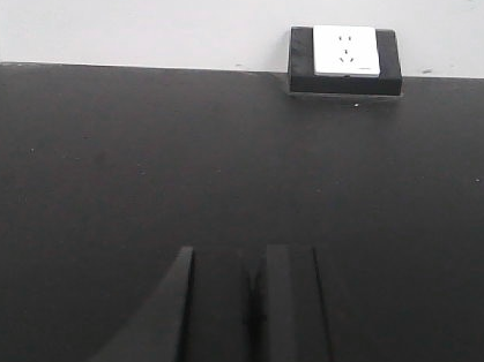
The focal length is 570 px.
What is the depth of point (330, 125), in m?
0.654
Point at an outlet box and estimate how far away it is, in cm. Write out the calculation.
Position in the image: (344, 51)
Opposite edges: (314, 51), (377, 51)
Size in pixels = 377 − 314 = 63 px
Actual size ≈ 8.4 cm
Distance from the camera = focal length × actual size / size in pixels = 570 × 8.4 / 63 = 76.0 cm
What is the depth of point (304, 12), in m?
0.795
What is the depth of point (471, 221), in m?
0.471
